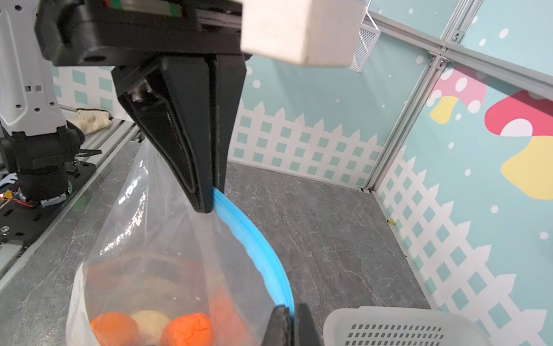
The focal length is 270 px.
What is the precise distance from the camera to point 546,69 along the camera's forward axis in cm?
44.8

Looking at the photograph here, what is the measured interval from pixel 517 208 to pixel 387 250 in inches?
10.55

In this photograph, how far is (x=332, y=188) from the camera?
782mm

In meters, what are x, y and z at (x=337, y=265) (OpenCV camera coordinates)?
(0.129, 0.181, 0.557)

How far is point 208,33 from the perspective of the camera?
130mm

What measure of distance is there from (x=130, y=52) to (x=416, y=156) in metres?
0.764

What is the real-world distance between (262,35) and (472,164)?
0.640 metres

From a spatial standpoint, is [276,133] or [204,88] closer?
[204,88]

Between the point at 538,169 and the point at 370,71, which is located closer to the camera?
the point at 538,169

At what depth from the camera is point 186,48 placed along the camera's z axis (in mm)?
123

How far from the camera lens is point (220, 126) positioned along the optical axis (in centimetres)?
14.6

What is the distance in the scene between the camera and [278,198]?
679 mm

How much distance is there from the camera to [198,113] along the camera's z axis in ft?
0.441

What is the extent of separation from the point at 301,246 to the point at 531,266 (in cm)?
39.4

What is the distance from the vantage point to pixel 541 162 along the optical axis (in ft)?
1.408

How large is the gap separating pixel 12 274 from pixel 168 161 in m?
0.401

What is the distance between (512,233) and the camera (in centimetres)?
45.2

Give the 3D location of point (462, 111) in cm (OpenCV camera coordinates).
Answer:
(44.0, -13.7, 60.7)

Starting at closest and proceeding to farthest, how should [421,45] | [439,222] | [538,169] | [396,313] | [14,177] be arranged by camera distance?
1. [396,313]
2. [538,169]
3. [14,177]
4. [439,222]
5. [421,45]

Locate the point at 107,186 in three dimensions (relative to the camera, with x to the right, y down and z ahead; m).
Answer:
(-0.335, 0.025, 0.556)

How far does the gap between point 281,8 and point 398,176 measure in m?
0.804

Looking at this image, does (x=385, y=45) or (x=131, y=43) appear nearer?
(x=131, y=43)

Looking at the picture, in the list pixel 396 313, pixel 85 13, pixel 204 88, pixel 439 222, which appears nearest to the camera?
pixel 85 13
